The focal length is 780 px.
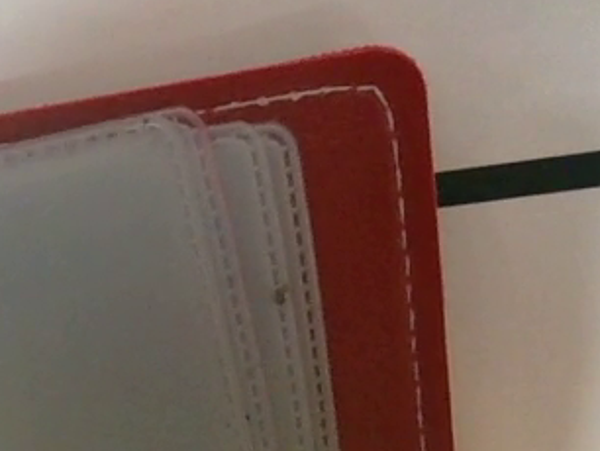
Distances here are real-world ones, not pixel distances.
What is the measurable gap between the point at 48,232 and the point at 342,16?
39 millimetres

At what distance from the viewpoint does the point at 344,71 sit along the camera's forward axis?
84 mm

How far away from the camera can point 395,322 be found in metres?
0.088

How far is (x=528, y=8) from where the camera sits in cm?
8.8

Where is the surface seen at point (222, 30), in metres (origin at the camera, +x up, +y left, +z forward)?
(0.021, 0.009, 0.085)

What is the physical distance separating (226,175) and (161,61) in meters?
0.014

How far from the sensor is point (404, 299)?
0.088 meters

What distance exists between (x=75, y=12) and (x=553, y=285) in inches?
2.41

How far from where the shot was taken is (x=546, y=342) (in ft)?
0.310

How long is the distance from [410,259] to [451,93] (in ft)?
0.060

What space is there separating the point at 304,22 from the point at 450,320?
37mm

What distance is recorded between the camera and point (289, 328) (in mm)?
86

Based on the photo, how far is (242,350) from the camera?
0.283ft

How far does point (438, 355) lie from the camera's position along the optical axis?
9.0 centimetres

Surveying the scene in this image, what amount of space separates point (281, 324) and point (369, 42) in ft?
0.103

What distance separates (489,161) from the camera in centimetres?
9.0

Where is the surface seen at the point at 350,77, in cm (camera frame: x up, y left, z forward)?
(1.5, -0.5, 8.4)

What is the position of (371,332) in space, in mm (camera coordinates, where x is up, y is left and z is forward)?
(-12, -8, 88)
